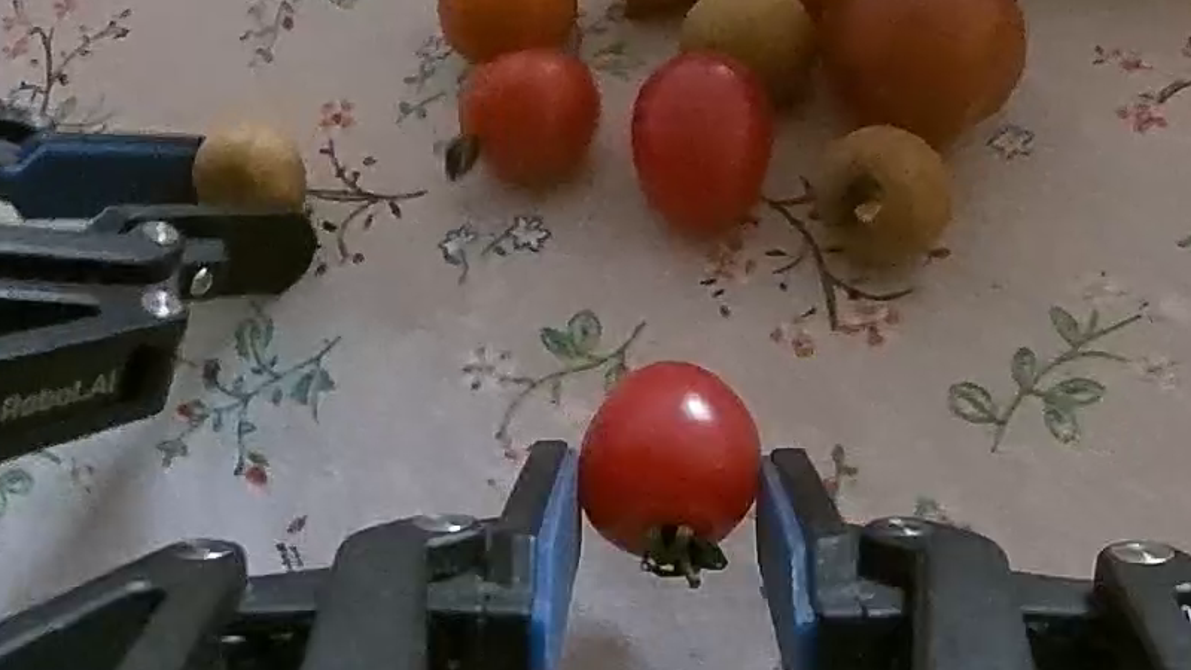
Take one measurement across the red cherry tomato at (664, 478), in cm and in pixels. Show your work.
True span: about 2.6 cm
Opposite edges: (628, 551), (716, 375)
Apparent span = sqrt((716 - 628)^2 + (551 - 375)^2) = 197 px
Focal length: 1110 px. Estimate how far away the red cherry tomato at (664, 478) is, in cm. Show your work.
Depth = focal length * true span / apparent span = 1110 * 2.6 / 197 = 14.6 cm
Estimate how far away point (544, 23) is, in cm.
25.0
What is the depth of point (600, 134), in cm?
24.9
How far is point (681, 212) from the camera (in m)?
0.220
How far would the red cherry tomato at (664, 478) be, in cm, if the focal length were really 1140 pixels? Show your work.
Depth = focal length * true span / apparent span = 1140 * 2.6 / 197 = 15.0 cm
